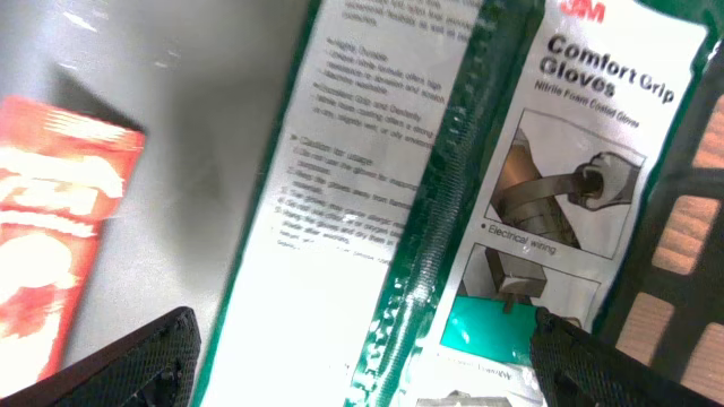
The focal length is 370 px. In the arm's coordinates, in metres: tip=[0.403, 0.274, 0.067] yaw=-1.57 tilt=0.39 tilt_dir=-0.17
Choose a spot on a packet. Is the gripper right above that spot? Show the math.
Packet: pixel (69, 154)
Going straight down, the gripper lands at: (353, 286)
Error right in the image ≈ -0.099 m
Error up in the image ≈ 0.047 m
Image right, in the arm's axes = (cos(yaw), sin(yaw)) = (cos(-1.57), sin(-1.57)) = (0.001, -1.000)
Image up, in the arm's axes = (-sin(yaw), cos(yaw)) = (1.000, 0.001)
Move = error right × image right + error up × image up = -0.099 × (0.001, -1.000) + 0.047 × (1.000, 0.001) = (0.047, 0.099) m
Target = tip + move = (0.403, 0.274) + (0.047, 0.099) = (0.450, 0.373) m
Length of the move = √(0.047² + 0.099²) = 0.110 m
Lined up (within 0.02 m)? 0.110 ≥ 0.02, so no
